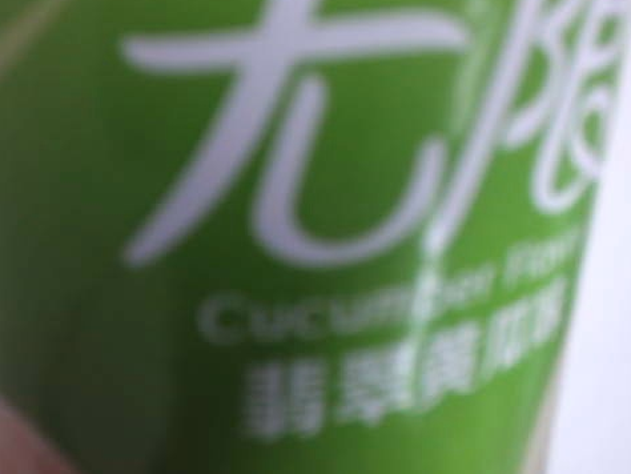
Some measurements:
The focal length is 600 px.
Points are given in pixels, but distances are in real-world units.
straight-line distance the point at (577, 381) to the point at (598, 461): 33 mm
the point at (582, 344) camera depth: 202 mm
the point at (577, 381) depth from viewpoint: 205 mm
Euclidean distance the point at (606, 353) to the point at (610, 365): 5 mm
